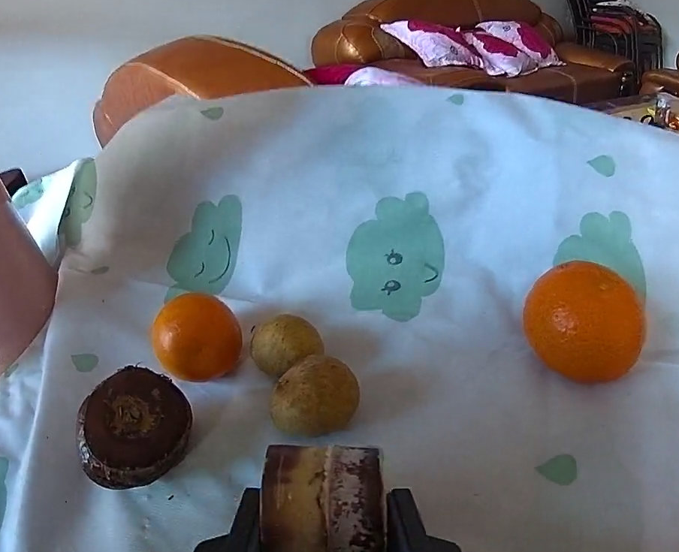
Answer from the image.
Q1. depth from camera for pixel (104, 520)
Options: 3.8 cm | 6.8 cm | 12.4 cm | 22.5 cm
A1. 12.4 cm

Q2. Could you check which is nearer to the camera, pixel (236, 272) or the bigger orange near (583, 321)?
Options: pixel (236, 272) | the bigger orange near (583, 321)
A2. the bigger orange near (583, 321)

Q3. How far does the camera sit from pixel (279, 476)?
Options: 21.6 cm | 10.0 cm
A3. 10.0 cm

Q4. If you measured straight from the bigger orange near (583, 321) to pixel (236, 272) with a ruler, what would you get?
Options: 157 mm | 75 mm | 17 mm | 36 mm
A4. 157 mm

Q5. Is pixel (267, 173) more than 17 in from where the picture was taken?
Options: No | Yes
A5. No

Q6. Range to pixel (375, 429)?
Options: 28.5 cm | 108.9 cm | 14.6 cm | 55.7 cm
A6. 14.6 cm

